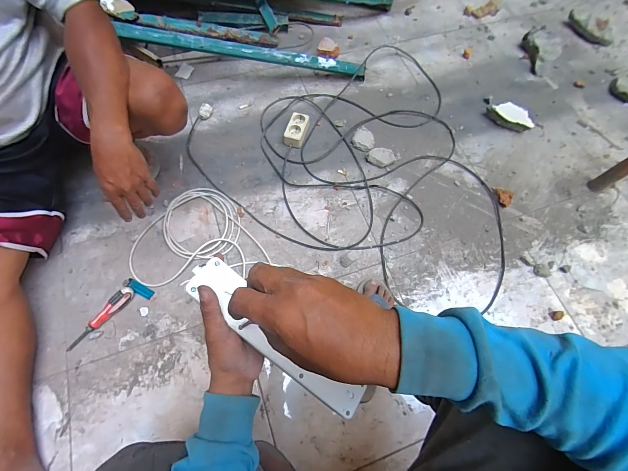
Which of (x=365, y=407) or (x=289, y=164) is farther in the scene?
(x=289, y=164)

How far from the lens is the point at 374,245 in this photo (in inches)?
32.93

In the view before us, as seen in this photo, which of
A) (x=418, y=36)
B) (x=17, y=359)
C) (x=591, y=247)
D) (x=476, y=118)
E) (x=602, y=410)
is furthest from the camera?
(x=418, y=36)

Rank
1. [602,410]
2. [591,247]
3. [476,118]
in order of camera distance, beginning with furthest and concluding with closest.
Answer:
[476,118]
[591,247]
[602,410]

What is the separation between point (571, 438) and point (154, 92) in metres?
0.730

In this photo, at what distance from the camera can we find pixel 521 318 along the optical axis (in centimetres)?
77.8

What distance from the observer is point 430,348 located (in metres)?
0.208

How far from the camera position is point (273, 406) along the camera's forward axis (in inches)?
26.67

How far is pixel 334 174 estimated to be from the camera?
925 mm

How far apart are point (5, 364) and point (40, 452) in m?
0.194

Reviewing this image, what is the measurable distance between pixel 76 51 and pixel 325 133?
2.093 feet

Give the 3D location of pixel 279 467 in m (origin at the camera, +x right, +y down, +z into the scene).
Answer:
(-0.068, 0.463, 0.605)

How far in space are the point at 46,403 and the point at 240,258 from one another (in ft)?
1.675

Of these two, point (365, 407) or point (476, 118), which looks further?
point (476, 118)

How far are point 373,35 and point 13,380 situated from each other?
4.872 feet

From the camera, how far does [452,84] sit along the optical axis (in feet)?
3.649

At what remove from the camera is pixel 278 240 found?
829 millimetres

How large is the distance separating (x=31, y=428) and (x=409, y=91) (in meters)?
1.372

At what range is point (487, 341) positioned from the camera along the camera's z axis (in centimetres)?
21.1

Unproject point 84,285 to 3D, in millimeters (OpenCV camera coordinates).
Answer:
(-572, 125, 757)

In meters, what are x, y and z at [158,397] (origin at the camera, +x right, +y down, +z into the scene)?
(-0.344, 0.360, 0.672)

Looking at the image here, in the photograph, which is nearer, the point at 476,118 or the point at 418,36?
the point at 476,118

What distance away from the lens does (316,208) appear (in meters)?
0.875
